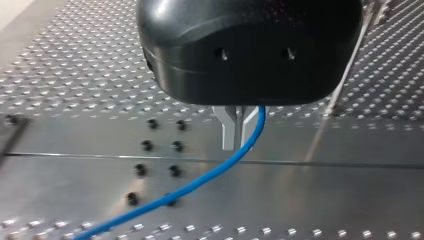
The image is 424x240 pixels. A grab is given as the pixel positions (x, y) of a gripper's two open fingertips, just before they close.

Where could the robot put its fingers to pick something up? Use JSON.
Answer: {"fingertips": [[177, 183], [187, 204]]}

